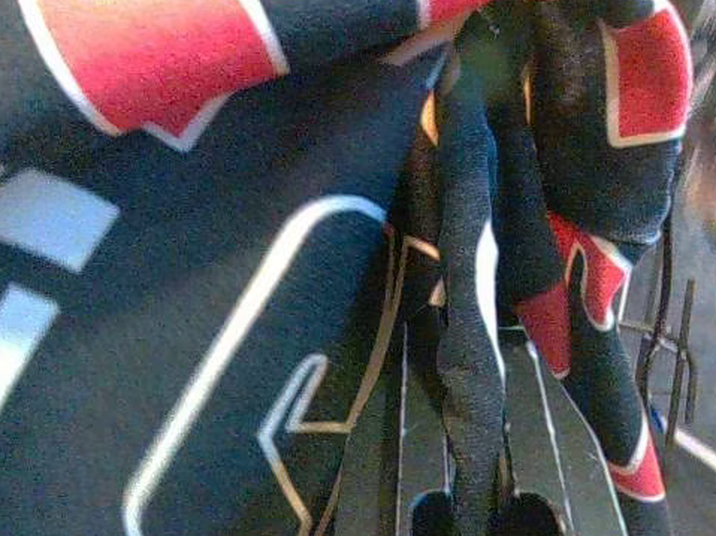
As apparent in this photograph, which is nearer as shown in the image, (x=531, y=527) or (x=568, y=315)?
(x=531, y=527)

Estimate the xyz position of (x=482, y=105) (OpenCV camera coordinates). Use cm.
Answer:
(1.9, -2.5, 8.9)

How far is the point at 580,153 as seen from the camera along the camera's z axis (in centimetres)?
8.9

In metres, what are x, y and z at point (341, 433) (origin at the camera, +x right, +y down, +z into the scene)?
(-0.002, 0.024, 0.090)

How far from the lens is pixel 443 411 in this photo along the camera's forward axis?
73 mm

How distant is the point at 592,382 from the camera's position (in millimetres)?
99

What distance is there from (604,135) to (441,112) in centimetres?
2.4

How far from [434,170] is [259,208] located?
0.025 meters

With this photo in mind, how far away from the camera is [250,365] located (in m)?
0.086

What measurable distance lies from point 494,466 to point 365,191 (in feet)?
0.135

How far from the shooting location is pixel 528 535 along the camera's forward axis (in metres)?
0.066

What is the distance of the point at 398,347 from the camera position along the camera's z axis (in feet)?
0.286

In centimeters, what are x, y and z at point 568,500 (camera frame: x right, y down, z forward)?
(2.2, 2.5, 6.4)

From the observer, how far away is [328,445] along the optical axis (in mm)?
88

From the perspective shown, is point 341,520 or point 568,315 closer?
point 341,520

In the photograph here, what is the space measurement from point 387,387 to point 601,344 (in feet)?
0.137

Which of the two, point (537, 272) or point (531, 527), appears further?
point (537, 272)

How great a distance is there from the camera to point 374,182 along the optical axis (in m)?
0.088

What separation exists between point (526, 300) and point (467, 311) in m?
0.023

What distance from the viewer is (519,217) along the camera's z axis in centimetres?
8.9
